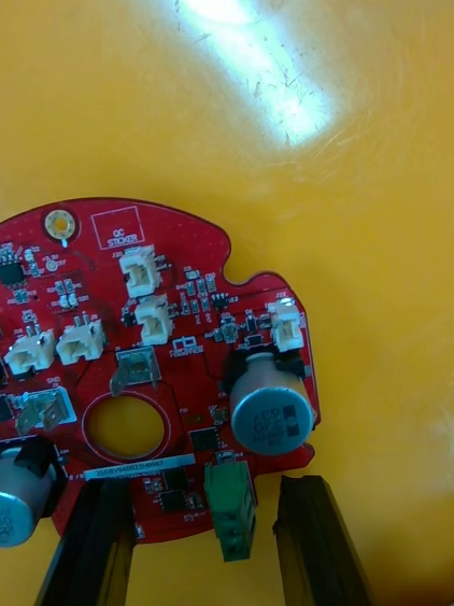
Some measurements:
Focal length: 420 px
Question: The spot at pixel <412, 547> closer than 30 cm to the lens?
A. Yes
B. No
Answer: A

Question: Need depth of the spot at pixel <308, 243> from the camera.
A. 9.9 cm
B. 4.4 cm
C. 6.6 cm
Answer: A

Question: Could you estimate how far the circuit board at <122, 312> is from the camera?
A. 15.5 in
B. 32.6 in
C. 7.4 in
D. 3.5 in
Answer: D

